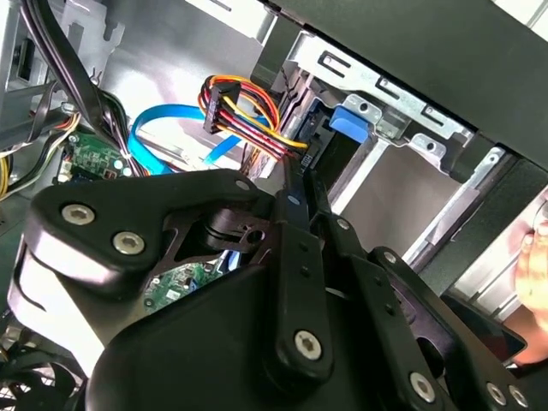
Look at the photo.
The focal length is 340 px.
What's the spatial distance between the surface at [58, 148] and the surface at [518, 116]? Roughly is fine.
Answer: Approx. 33 cm
What's the spatial distance between the surface at [72, 173] and the surface at [22, 288]? Roughly is fine.
Answer: Approx. 26 cm
What's the spatial distance between the surface at [527, 49] and the surface at [306, 183]? Roughly is fine.
Answer: Approx. 9 cm
How do the surface at [245, 136] and the surface at [22, 288] compare, which is closer to the camera?
Answer: The surface at [22, 288]
